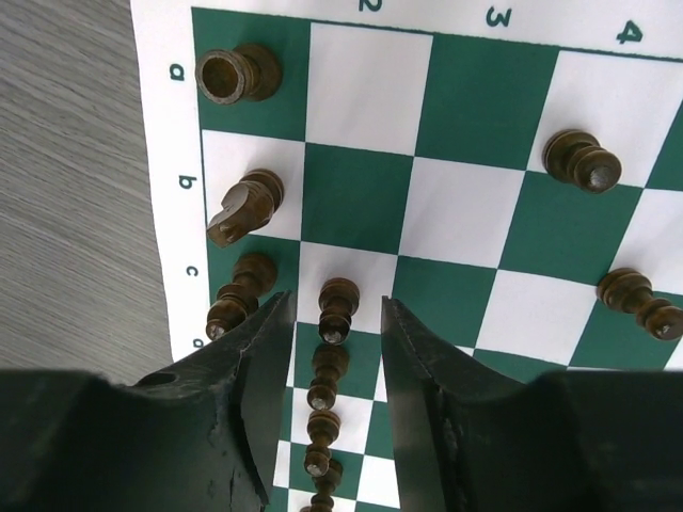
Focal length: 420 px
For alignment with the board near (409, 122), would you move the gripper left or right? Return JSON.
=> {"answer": "right"}
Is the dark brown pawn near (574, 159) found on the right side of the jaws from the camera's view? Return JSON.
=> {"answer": true}
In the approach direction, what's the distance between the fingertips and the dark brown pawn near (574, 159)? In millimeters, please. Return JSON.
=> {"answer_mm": 13}
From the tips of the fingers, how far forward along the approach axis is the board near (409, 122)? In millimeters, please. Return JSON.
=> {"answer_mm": 37}
